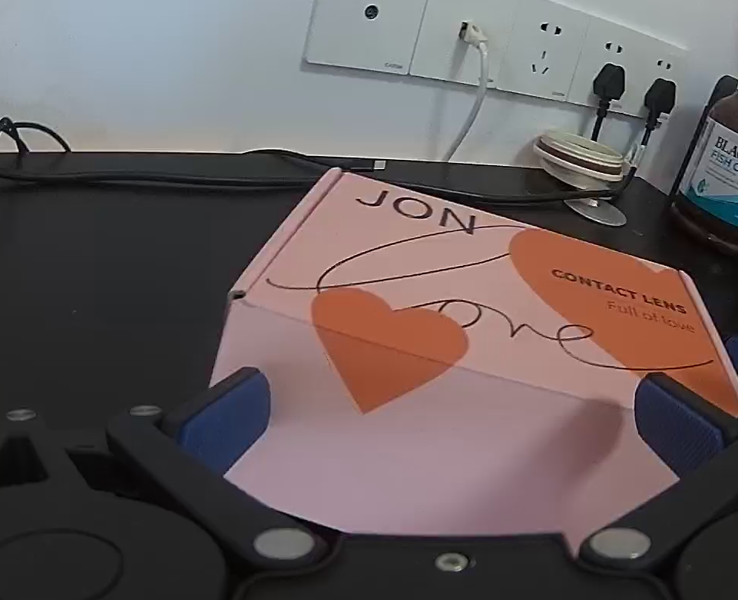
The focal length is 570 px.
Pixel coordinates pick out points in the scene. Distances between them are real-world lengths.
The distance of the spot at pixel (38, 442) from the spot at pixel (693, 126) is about 70 cm.
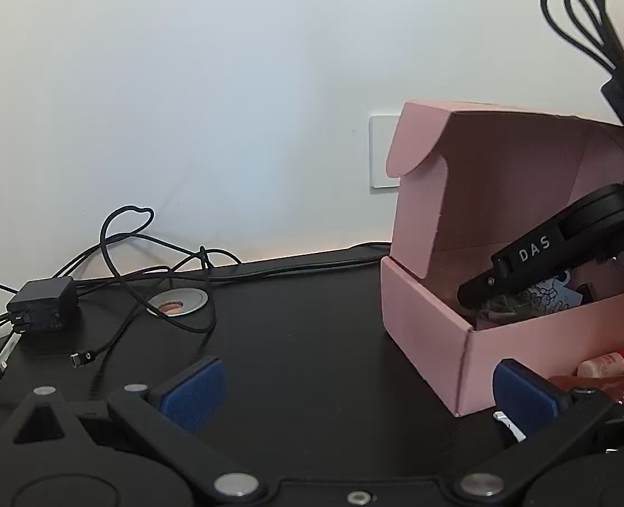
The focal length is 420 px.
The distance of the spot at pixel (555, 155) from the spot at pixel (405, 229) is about 13 cm.
